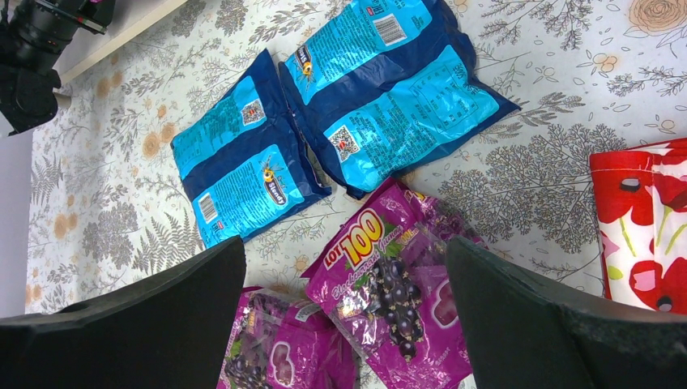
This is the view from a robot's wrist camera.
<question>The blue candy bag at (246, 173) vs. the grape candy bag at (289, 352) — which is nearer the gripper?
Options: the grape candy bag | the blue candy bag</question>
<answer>the grape candy bag</answer>
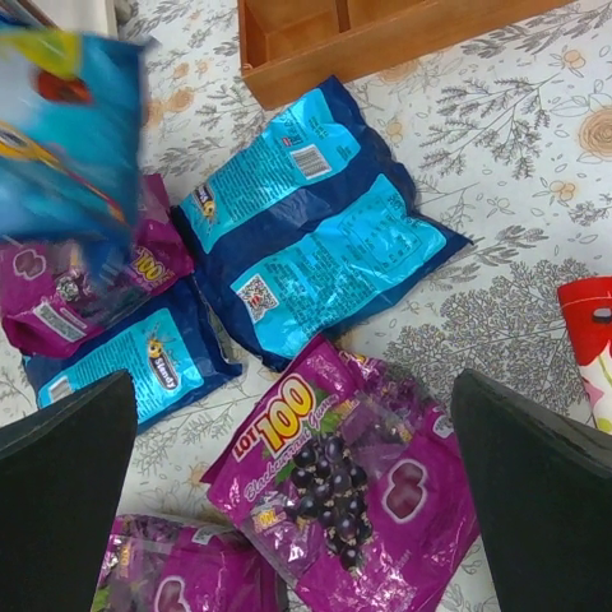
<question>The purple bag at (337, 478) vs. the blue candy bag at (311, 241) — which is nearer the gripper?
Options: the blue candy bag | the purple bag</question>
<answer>the purple bag</answer>
